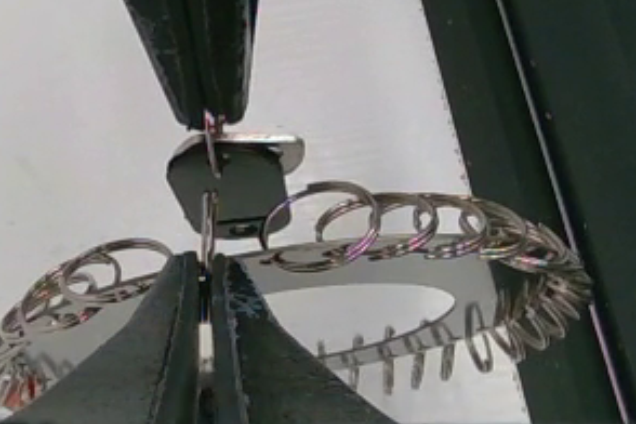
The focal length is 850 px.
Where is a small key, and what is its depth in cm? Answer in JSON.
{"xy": [256, 163], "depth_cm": 15.8}
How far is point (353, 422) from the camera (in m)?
0.077
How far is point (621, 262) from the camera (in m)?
0.323
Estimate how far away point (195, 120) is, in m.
0.141
